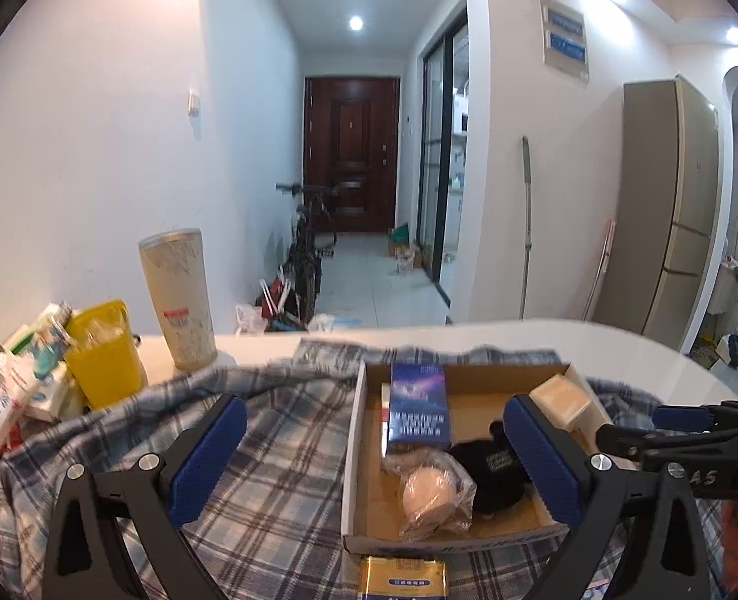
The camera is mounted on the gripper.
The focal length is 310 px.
Q: Of the point at x=495, y=128 and the point at x=356, y=186, which lies nearer to the camera?
A: point at x=495, y=128
Q: The point at x=397, y=61 — depth in feet?
A: 10.2
Q: How far away does the point at x=135, y=310 sit from the point where this was shot in feet?
A: 2.3
Q: How far is the point at x=289, y=197 from me, looking through this camera in feet?
A: 10.0
Q: What distance separates the point at x=189, y=107 from the camera in feet?
A: 2.8
Q: At what distance from the camera does the point at x=244, y=97 appear in feet?
A: 4.7
